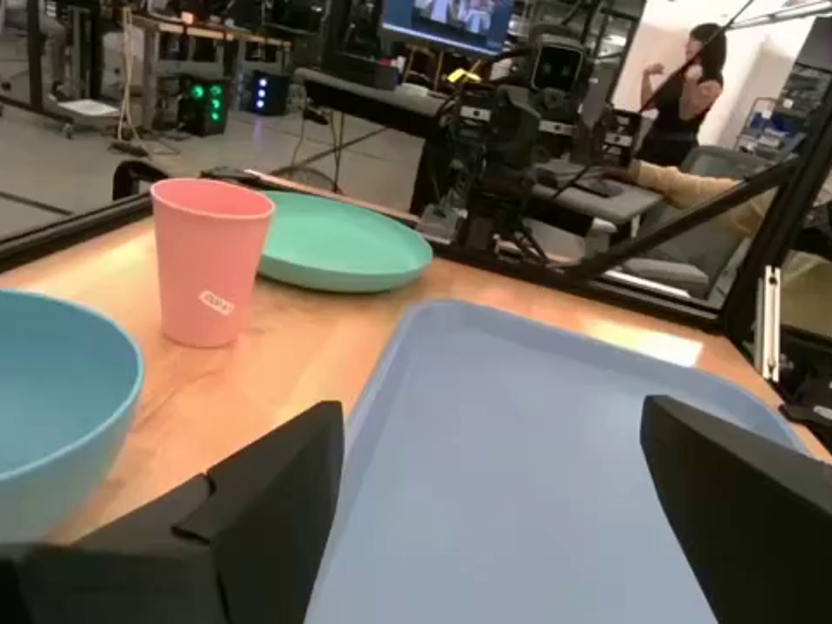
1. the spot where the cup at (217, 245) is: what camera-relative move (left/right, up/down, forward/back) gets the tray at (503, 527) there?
left: 7.3in / up: 6.8in / forward: 1.8in
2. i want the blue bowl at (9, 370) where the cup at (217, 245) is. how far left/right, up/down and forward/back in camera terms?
right: 2.9in / up: 3.0in / forward: 3.5in
